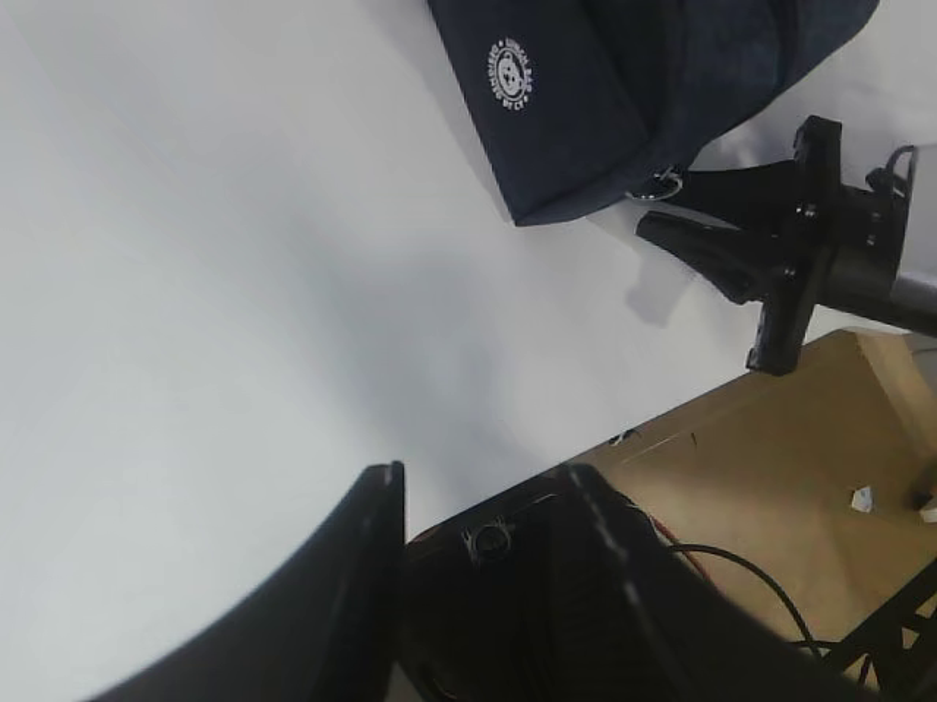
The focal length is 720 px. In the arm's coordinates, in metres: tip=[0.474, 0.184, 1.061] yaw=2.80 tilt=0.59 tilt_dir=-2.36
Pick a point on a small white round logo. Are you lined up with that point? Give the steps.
Small white round logo: at (508, 65)
Where the gripper would land: (326, 462)
Gap right in the image ~ 0.078 m
Gap up in the image ~ 0.207 m
Image right, in the arm's axes = (cos(yaw), sin(yaw)) = (cos(2.80), sin(2.80)) = (-0.942, 0.335)
Image up, in the arm's axes = (-sin(yaw), cos(yaw)) = (-0.335, -0.942)
Move = gap right * image right + gap up * image up = 0.078 * (-0.942, 0.335) + 0.207 * (-0.335, -0.942) = (-0.143, -0.169) m
Target = tip + move = (0.474, 0.184) + (-0.143, -0.169) = (0.331, 0.015) m
Length of the move = sqrt((-0.143)**2 + (-0.169)**2) = 0.221 m
Lined up (within 0.02 m)? 0.221 >= 0.02, so no
